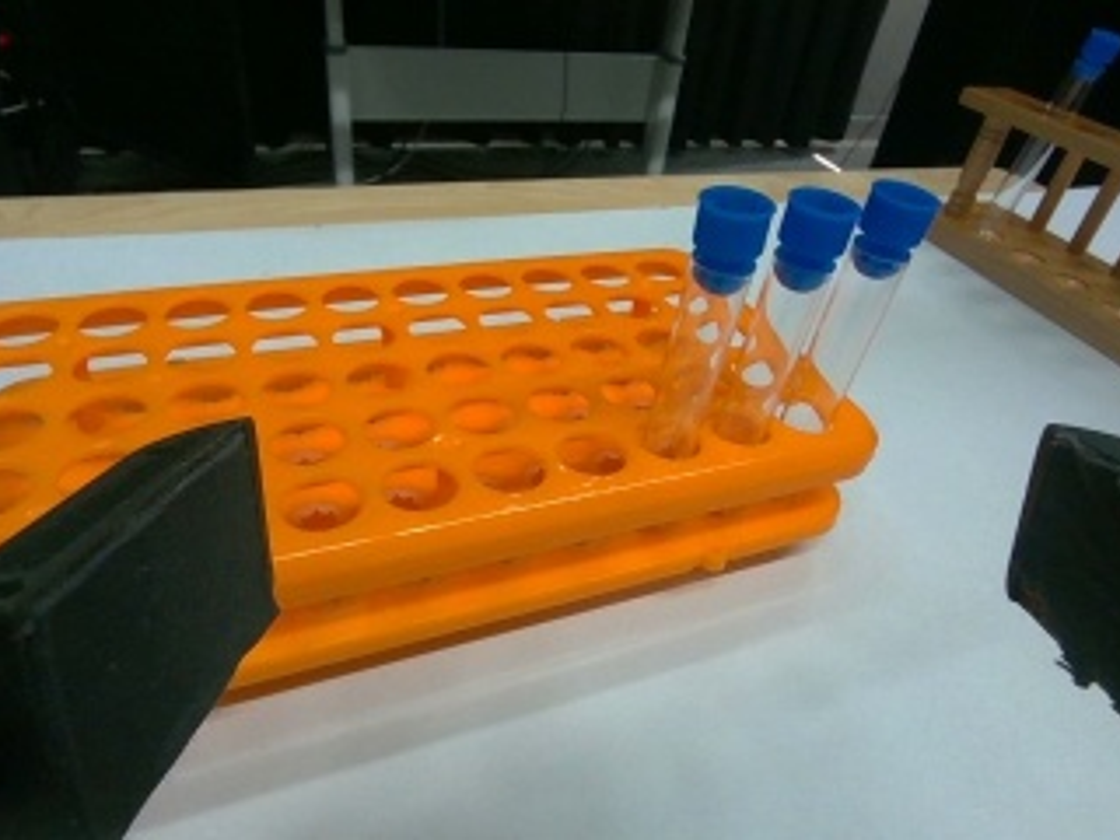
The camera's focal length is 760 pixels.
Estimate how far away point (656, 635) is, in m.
0.211
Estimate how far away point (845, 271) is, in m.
0.191
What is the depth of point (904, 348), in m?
0.358
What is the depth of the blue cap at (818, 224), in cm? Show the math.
Actual span ~ 2.2 cm
Edge pixels: (801, 287), (828, 189)
Span in the image = sqrt((828 - 801)**2 + (287 - 189)**2) = 102 px
Distance = focal length * actual span / span in the image = 760 * 2.2 / 102 = 16.4 cm
